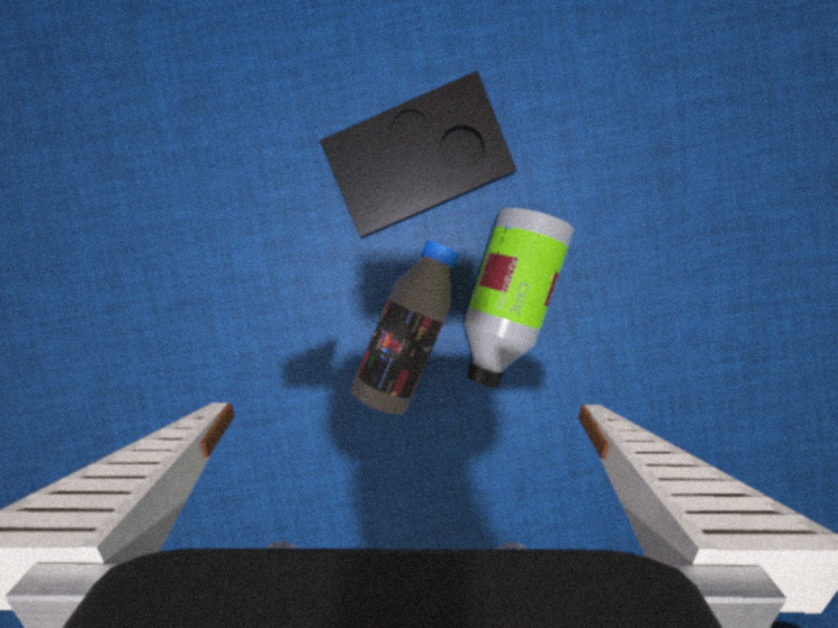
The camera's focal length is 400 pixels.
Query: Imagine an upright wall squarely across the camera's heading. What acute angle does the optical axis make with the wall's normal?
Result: About 85°
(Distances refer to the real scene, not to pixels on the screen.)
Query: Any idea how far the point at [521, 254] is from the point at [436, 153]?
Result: About 12.1 centimeters
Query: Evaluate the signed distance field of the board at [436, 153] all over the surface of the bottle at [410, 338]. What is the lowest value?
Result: About 2.9 centimeters
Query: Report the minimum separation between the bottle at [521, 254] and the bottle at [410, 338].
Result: About 1.5 centimeters
